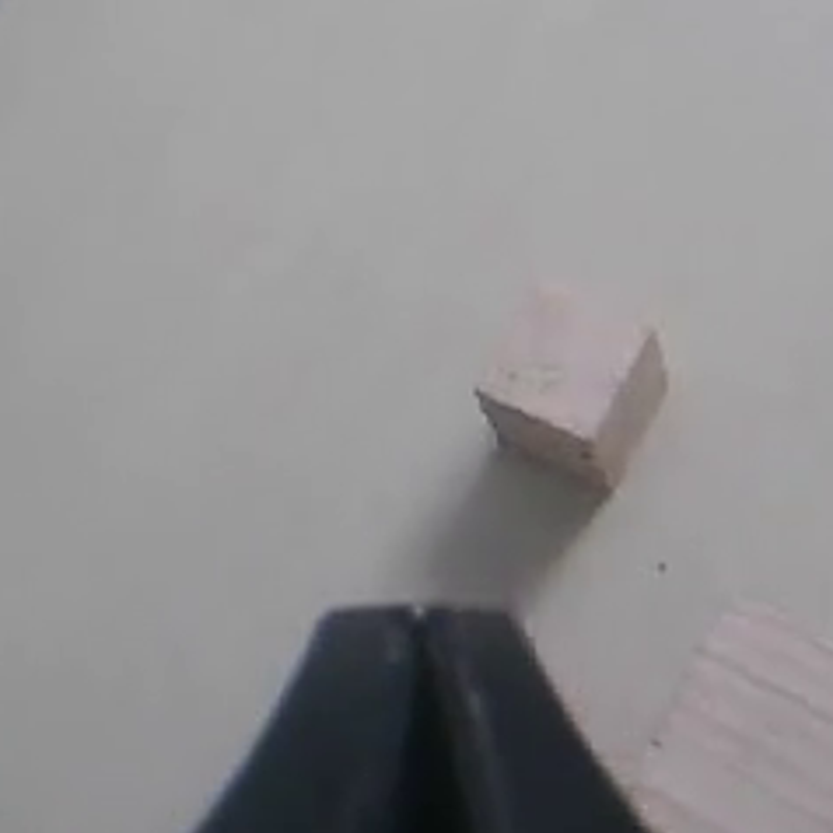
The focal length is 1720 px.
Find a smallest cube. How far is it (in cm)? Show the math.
Position in the image: (575, 383)
Endpoints: (535, 461), (609, 314)
Span in the image = √((609 - 535)² + (461 - 314)²) = 165 px
Actual span ≈ 5.0 cm
Distance from the camera = focal length × actual span / span in the image = 1720 × 5.0 / 165 = 52.1 cm
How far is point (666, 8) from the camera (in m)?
0.582
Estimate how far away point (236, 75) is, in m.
0.615
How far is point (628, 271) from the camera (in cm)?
53.8
